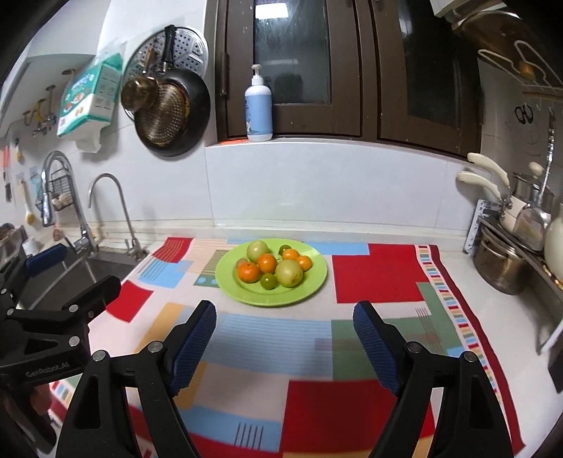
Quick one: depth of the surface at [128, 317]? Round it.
12 inches
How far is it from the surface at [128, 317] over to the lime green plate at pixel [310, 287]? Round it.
14 inches
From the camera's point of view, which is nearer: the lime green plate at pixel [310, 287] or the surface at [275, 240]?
The lime green plate at pixel [310, 287]
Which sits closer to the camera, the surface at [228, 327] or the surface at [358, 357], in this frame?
The surface at [358, 357]
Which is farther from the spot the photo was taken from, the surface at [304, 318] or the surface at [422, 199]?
The surface at [422, 199]
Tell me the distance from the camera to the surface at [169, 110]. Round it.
14 inches
